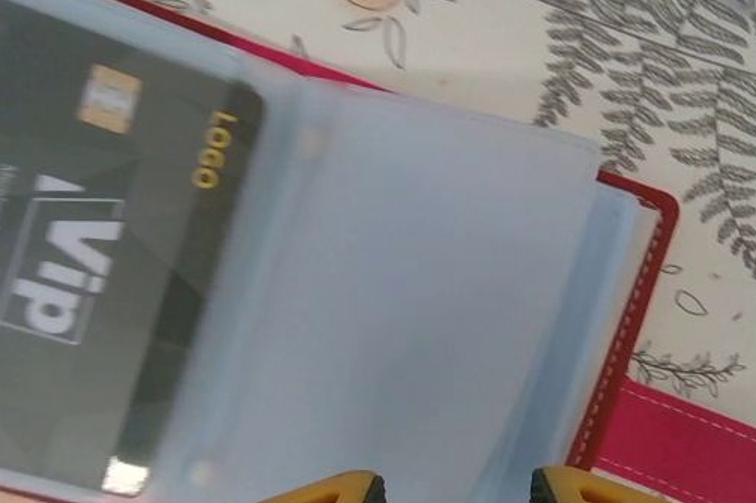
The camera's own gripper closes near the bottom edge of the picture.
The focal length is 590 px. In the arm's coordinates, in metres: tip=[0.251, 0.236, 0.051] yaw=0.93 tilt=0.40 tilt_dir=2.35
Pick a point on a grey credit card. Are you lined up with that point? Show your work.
Grey credit card: at (111, 149)
Where the gripper would land: (449, 437)
Gap right in the picture ~ -0.064 m
Gap up in the picture ~ 0.059 m
Picture right, in the arm's axes = (cos(yaw), sin(yaw)) = (cos(0.93), sin(0.93)) = (0.598, 0.802)
Picture up, in the arm's axes = (-sin(yaw), cos(yaw)) = (-0.802, 0.598)
Move = gap right * picture right + gap up * picture up = -0.064 * (0.598, 0.802) + 0.059 * (-0.802, 0.598) = (-0.086, -0.016) m
Goal = tip + move = (0.251, 0.236) + (-0.086, -0.016) = (0.165, 0.220) m
Length of the move = sqrt((-0.086)**2 + (-0.016)**2) = 0.087 m
Lined up (within 0.02 m)? 0.087 >= 0.02, so no
